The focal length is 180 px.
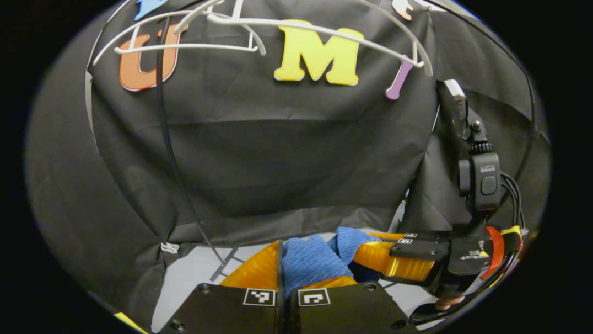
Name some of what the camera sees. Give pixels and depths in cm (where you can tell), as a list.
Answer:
- black rail (510, 53)
- blue ribbed garment (307, 259): 10.3 cm

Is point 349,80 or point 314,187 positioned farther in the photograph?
point 314,187

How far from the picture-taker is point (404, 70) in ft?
1.847

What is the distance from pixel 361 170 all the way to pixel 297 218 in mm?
449

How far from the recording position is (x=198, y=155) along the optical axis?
579 millimetres

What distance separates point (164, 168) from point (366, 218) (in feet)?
3.888

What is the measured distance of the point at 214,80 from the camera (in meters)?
0.468

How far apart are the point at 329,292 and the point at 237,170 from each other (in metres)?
0.652

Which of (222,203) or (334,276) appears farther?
(222,203)

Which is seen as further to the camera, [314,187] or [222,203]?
[314,187]

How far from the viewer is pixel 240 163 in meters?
0.651

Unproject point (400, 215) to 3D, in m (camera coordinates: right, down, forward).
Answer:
(0.776, 0.406, 1.095)

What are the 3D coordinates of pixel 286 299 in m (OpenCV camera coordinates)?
(-0.004, 0.076, 0.065)

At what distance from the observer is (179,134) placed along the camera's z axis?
0.514 meters

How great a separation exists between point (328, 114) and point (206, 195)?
62.9 cm

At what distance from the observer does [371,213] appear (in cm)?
105.9

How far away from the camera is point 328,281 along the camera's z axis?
80 millimetres

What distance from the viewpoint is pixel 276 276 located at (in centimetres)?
8.4
